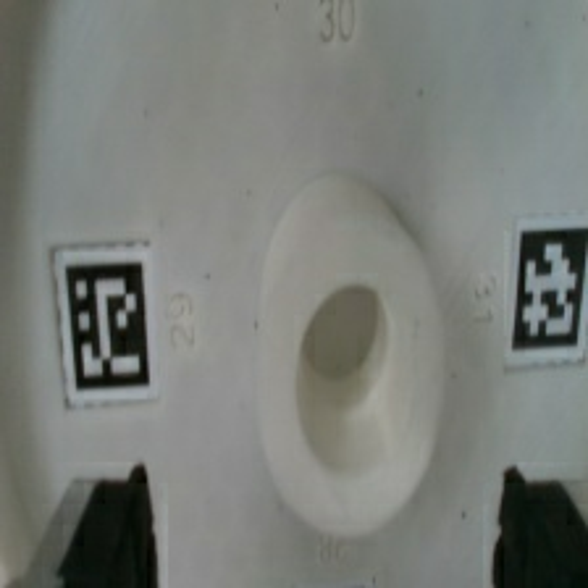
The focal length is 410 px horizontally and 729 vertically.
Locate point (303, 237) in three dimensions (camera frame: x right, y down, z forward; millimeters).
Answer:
(1, -6, 90)

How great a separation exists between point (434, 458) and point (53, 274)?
112 millimetres

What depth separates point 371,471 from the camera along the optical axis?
97mm

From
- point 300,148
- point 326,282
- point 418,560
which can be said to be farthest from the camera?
point 418,560

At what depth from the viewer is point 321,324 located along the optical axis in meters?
0.116

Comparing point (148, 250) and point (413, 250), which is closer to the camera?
point (413, 250)

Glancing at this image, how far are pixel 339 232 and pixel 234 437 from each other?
54mm

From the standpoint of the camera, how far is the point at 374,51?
105 mm

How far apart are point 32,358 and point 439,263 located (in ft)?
0.370

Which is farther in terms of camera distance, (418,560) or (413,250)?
(418,560)

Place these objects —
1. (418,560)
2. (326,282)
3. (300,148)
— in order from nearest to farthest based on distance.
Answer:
(326,282) → (300,148) → (418,560)

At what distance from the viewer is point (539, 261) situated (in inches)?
4.63

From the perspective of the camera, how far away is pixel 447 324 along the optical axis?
4.70 inches

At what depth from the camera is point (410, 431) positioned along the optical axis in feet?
0.314

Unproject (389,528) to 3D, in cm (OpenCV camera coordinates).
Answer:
(2.9, 4.2, 13.0)

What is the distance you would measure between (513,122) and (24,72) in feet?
0.407

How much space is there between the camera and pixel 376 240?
87 mm

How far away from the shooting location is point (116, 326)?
113 millimetres

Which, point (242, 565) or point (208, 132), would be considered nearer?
point (208, 132)

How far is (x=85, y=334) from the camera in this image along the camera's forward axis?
0.113 metres

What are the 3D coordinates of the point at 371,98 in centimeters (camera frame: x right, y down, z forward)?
(1.9, -2.8, 10.7)

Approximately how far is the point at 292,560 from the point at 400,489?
4.6 cm

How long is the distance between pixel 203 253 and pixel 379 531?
0.237 feet
